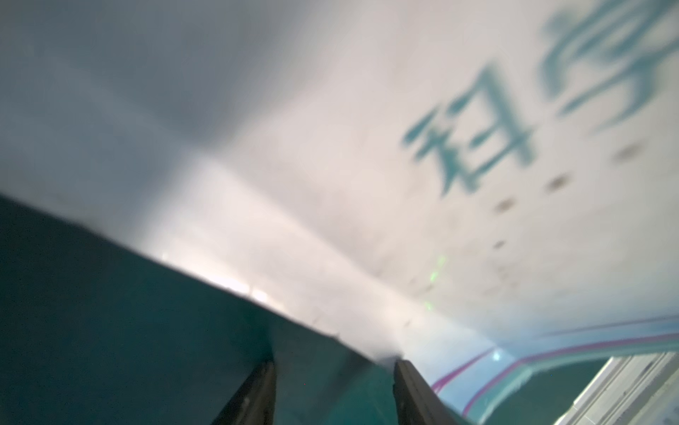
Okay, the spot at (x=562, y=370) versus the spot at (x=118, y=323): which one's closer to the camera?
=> Weighing the spot at (x=562, y=370) against the spot at (x=118, y=323) for camera distance, the nearer is the spot at (x=118, y=323).
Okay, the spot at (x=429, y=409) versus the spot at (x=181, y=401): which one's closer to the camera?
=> Weighing the spot at (x=429, y=409) against the spot at (x=181, y=401) for camera distance, the nearer is the spot at (x=429, y=409).
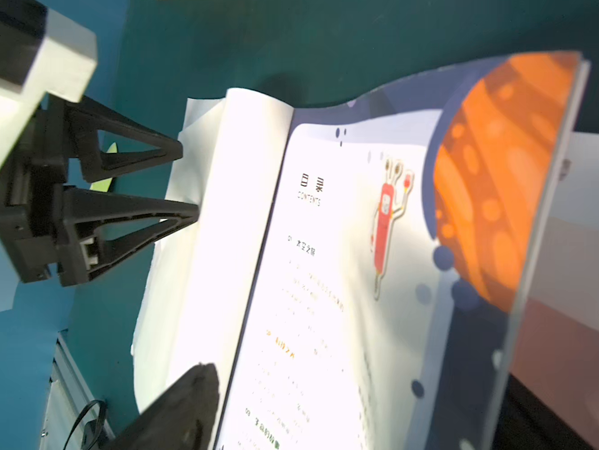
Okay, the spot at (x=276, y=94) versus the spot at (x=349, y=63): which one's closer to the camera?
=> Weighing the spot at (x=276, y=94) against the spot at (x=349, y=63) for camera distance, the nearer is the spot at (x=349, y=63).
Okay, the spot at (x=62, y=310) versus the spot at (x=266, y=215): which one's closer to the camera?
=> Weighing the spot at (x=62, y=310) against the spot at (x=266, y=215) for camera distance, the nearer is the spot at (x=266, y=215).
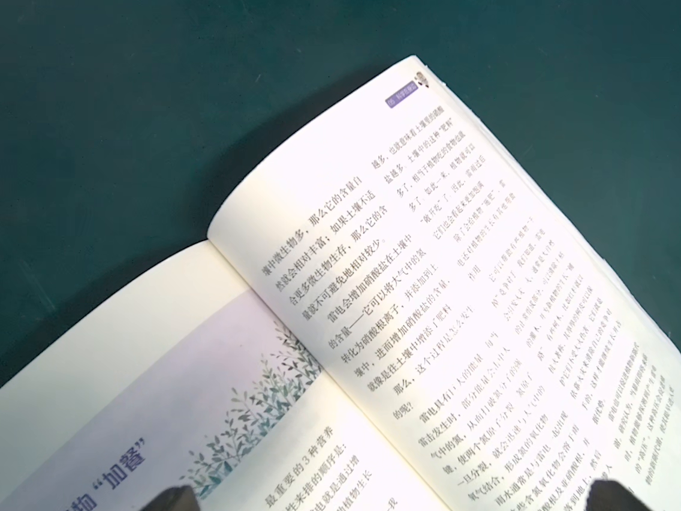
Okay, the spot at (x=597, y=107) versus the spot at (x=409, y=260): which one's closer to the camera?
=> Weighing the spot at (x=597, y=107) against the spot at (x=409, y=260) for camera distance, the nearer is the spot at (x=409, y=260).
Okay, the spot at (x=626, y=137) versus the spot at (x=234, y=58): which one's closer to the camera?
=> Weighing the spot at (x=626, y=137) against the spot at (x=234, y=58) for camera distance, the nearer is the spot at (x=234, y=58).
